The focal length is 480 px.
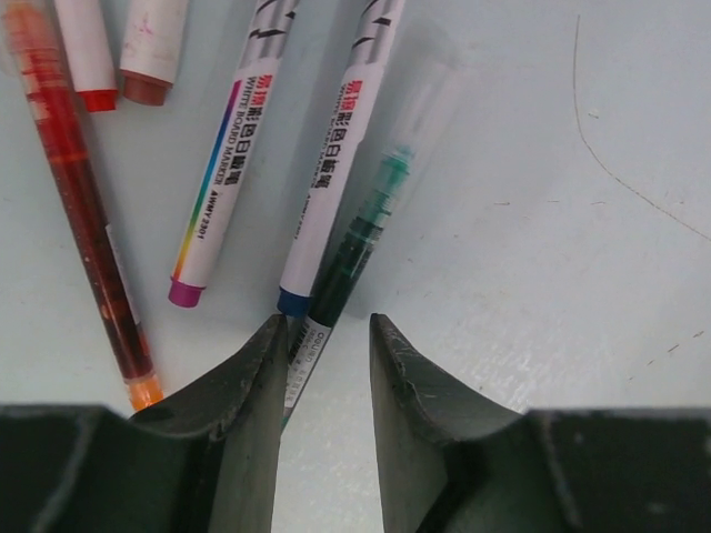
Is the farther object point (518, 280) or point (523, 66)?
point (518, 280)

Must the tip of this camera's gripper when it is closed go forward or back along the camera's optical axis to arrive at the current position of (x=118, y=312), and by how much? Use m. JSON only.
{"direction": "back", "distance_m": 0.018}

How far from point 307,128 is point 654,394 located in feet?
0.563

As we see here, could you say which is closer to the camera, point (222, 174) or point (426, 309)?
point (222, 174)

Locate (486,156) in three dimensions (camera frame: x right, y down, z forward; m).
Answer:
(0.040, -0.034, 0.150)

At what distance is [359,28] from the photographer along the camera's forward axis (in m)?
0.126

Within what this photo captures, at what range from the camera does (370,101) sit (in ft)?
0.419

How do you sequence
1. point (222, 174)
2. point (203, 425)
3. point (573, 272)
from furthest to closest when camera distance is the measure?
1. point (573, 272)
2. point (222, 174)
3. point (203, 425)

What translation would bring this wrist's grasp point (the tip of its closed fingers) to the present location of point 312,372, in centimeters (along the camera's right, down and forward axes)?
(-0.6, 1.7, 1.0)

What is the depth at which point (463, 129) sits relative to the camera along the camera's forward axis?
0.478 feet

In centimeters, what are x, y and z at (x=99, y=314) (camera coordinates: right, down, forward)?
(-7.6, 1.4, 13.8)

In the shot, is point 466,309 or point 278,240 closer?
point 278,240

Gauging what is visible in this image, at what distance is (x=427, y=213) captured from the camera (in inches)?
5.95

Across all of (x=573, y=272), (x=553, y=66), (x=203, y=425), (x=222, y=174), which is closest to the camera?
(x=203, y=425)

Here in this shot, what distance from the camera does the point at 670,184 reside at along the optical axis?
6.57 inches

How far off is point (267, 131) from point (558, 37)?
0.298 feet

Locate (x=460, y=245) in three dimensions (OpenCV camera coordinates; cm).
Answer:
(3.4, -0.7, 15.7)

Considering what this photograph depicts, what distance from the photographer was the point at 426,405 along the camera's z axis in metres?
0.079

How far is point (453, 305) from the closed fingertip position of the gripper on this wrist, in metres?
0.044

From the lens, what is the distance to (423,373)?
0.096 metres

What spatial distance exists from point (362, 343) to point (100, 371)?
0.272 ft

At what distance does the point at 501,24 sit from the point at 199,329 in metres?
0.127

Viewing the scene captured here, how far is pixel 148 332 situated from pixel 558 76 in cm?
14.7

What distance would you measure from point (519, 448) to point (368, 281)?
4.62 inches

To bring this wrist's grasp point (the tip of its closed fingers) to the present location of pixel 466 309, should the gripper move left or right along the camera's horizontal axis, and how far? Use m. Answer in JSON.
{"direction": "right", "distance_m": 0.046}

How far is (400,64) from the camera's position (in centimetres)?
13.6

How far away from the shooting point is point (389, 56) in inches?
5.31
